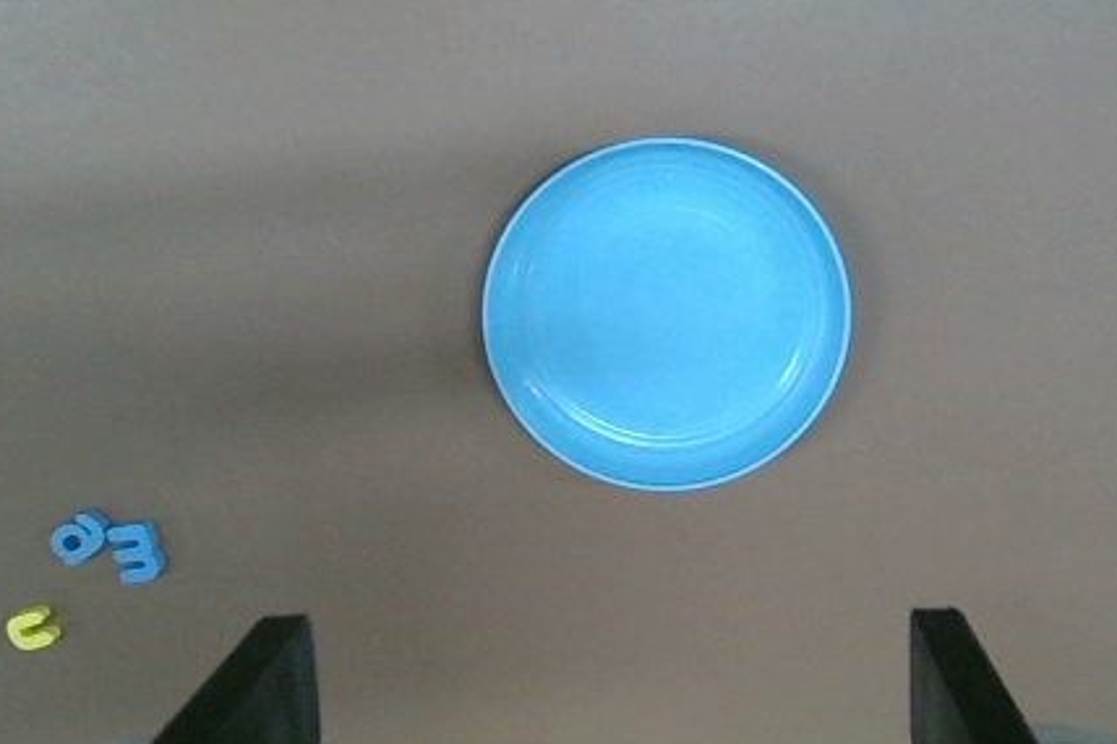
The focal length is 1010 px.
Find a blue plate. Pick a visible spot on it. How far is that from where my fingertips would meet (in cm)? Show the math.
Where the fingertips would meet: at (614, 625), depth ≈ 16.4 cm
Blue plate: at (666, 291), depth ≈ 56.2 cm
Forward = object depth - fingertip depth = 56.2 - 16.4 = 39.8 cm
Right of the fingertips ≈ 0.3 cm
Down from the fingertips ≈ -4.1 cm
Straight-line distance = √(forward² + right² + down²) = √(39.8² + 0.3² + (-4.1)²) = 40.0 cm
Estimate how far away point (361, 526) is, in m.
0.60
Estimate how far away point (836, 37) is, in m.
0.54
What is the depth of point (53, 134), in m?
0.54
